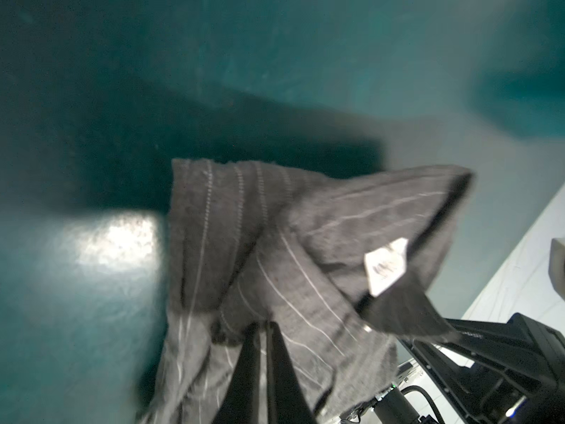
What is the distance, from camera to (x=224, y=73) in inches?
3.31

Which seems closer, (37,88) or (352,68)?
(37,88)

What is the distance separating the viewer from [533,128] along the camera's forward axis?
268mm

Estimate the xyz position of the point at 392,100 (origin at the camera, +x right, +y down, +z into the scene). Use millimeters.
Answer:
(61, -58, 137)

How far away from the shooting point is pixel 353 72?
0.375ft

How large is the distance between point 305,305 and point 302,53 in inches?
4.01

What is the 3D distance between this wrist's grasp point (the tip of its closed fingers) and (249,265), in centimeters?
2.9

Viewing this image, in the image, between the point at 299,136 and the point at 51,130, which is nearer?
the point at 51,130

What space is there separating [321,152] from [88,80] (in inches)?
3.91

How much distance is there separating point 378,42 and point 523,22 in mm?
134

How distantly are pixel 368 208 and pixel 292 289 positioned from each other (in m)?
0.049

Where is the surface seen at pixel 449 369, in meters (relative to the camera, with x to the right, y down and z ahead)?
(0.125, 0.111, 0.193)

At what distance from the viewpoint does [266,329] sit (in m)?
0.095

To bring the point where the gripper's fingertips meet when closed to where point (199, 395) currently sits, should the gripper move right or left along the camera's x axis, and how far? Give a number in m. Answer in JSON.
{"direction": "left", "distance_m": 0.035}

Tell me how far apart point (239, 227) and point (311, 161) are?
0.057 metres

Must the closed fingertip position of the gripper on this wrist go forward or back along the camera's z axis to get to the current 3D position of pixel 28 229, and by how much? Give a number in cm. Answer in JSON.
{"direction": "back", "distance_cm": 2.2}

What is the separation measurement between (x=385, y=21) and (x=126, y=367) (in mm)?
208

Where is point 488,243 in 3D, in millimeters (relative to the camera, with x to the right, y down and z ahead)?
(320, 46, 399)

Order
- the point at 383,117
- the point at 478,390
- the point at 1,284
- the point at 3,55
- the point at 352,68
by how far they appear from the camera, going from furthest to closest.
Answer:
the point at 478,390
the point at 383,117
the point at 352,68
the point at 1,284
the point at 3,55

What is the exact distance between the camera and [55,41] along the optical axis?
0.191 feet

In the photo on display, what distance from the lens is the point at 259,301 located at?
9.6cm

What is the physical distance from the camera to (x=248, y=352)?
79 mm

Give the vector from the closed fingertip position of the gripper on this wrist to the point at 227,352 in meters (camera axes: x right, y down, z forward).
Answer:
(-0.018, 0.012, 0.015)

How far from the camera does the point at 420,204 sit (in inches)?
5.29

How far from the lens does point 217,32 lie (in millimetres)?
77

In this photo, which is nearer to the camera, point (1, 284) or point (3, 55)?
point (3, 55)

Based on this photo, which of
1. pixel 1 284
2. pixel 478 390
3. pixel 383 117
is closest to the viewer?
pixel 1 284
